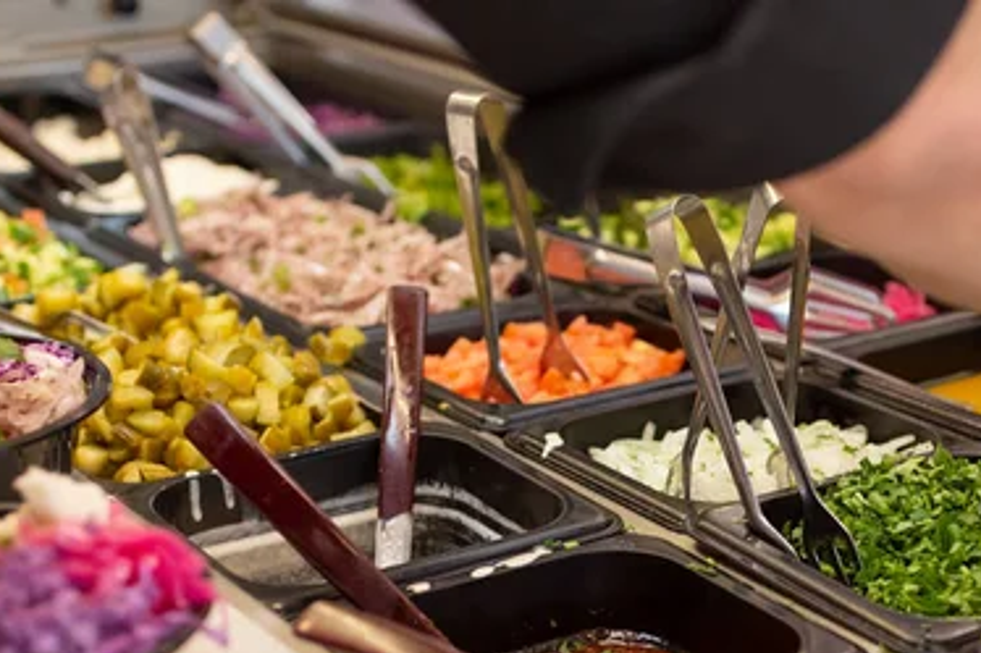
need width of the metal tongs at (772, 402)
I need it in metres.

Approx. 0.044m

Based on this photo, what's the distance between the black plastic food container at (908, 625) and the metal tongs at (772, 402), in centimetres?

Approx. 12.4cm

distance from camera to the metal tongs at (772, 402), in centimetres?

Approx. 109.8cm

